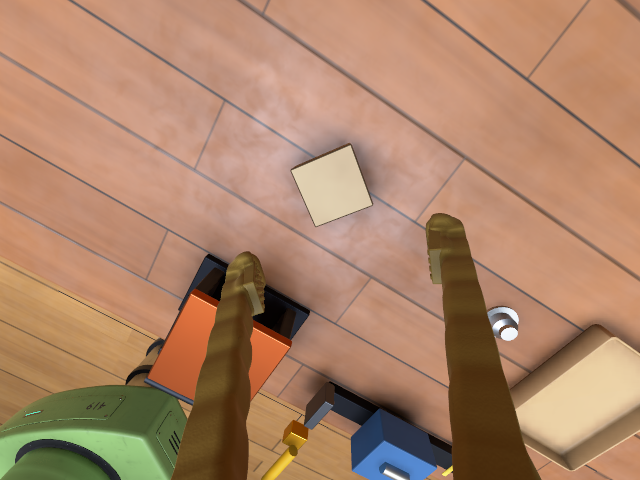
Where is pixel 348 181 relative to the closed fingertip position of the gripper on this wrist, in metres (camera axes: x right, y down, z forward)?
(0.018, -0.069, 0.135)

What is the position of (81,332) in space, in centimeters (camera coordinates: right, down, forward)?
(-123.0, 47.7, 149.4)

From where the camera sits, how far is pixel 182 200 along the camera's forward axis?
36.5cm

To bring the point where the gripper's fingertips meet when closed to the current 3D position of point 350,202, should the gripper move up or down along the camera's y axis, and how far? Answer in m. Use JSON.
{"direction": "up", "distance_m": 0.048}

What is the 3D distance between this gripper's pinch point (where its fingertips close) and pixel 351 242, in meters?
0.20

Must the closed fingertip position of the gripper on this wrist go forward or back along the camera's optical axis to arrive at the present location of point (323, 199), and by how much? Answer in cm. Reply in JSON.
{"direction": "forward", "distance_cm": 14.3}

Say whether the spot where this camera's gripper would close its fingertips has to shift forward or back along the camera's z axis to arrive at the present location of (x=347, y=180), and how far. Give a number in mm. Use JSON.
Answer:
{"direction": "forward", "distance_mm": 134}

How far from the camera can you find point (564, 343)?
39.9 cm

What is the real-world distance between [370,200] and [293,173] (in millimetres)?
88

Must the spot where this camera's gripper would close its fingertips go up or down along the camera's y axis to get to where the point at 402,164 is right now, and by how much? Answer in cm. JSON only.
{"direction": "up", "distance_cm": 9.3}

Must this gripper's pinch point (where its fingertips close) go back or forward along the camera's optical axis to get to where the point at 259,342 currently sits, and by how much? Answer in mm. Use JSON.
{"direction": "forward", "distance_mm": 112}

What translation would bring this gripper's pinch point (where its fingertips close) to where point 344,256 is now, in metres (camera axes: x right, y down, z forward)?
(0.019, 0.014, 0.203)

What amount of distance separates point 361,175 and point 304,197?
0.07 m

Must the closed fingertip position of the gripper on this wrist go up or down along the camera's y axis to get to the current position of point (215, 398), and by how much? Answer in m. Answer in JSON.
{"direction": "down", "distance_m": 0.036}

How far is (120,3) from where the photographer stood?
0.30 metres

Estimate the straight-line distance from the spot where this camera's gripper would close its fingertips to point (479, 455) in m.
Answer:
0.13

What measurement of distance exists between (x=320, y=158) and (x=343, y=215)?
2.60 inches

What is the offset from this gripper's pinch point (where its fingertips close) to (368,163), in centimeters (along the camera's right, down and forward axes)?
(4.3, -9.5, 16.1)

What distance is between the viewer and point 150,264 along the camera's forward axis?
0.40m

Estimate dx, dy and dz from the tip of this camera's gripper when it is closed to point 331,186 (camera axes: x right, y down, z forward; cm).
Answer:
(0.0, -6.4, 13.8)
